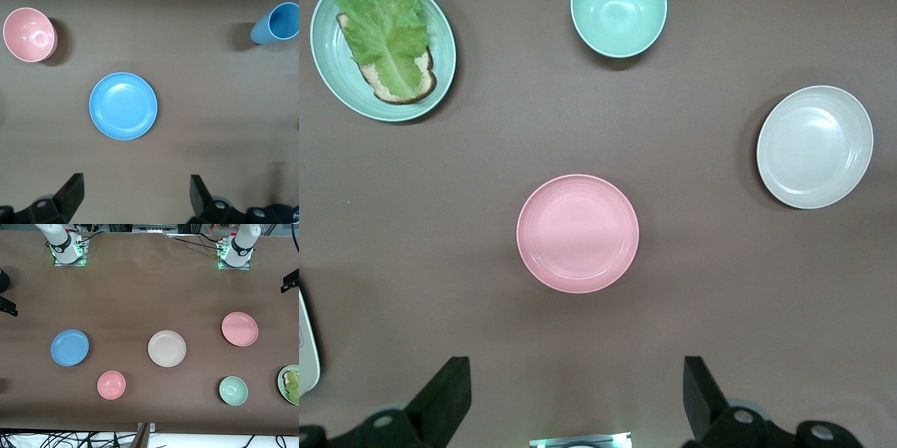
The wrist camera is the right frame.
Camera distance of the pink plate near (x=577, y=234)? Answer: 60.8 cm.
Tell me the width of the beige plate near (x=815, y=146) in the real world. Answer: 20.1 cm.
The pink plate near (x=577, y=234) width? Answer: 20.0 cm.
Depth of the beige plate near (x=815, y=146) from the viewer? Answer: 60.0 cm.
